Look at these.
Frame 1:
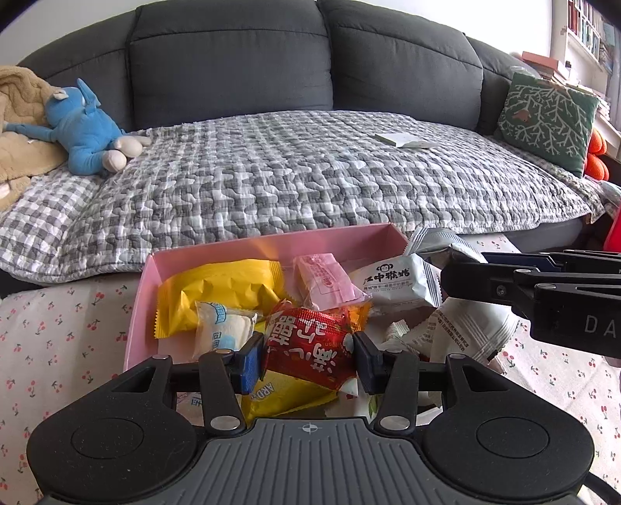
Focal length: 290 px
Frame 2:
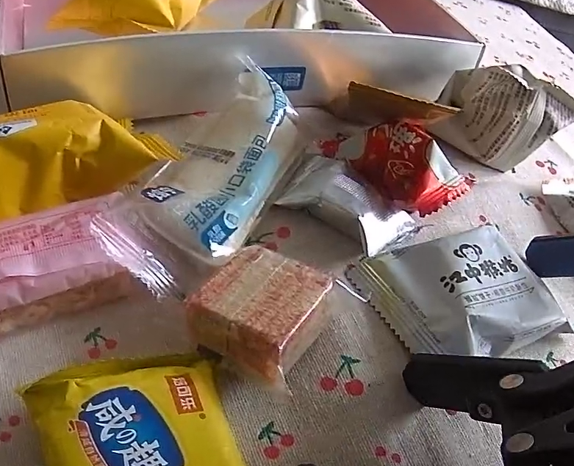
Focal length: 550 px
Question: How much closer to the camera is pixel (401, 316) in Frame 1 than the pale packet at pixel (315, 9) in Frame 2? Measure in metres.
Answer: 0.040 m

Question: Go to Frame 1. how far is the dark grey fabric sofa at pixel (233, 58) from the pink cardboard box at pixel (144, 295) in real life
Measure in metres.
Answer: 0.677 m

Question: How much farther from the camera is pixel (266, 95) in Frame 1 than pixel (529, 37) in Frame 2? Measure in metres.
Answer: 0.180 m

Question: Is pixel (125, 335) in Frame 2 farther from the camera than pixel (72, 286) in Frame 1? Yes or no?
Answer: no

